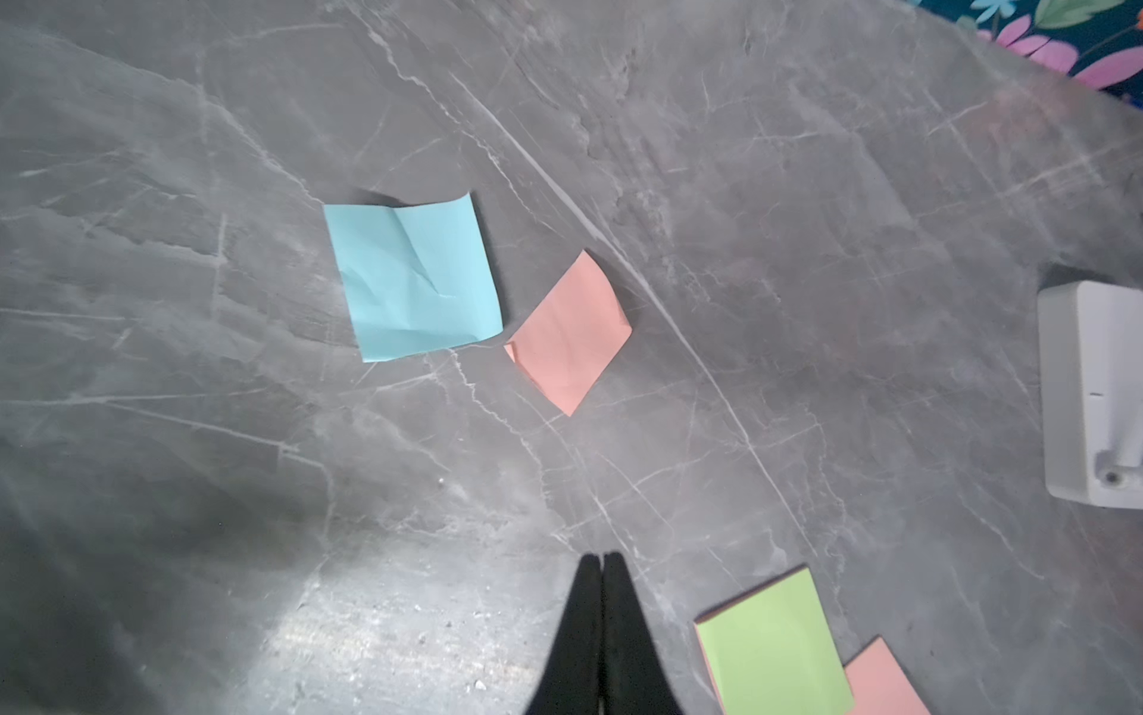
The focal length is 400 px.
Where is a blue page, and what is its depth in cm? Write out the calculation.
Location: (422, 301)
Endpoints: (399, 208), (434, 350)
Size in the image = √((434 - 399)² + (350 - 208)²) = 146 px
Physical size ≈ 7.8 cm
Depth = focal length · physical size / size in the image = 400 · 7.8 / 146 = 21.4 cm
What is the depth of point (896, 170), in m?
0.29
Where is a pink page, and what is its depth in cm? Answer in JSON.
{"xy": [878, 683], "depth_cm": 24.3}
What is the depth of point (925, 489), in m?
0.27
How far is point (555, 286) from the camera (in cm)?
23.6
